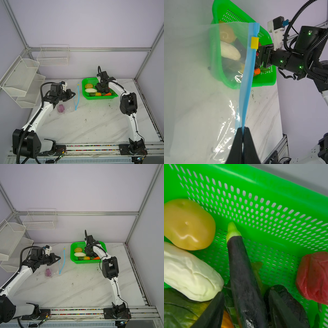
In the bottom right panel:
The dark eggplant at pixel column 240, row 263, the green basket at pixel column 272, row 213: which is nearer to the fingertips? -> dark eggplant
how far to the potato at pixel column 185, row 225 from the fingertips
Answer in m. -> 0.112
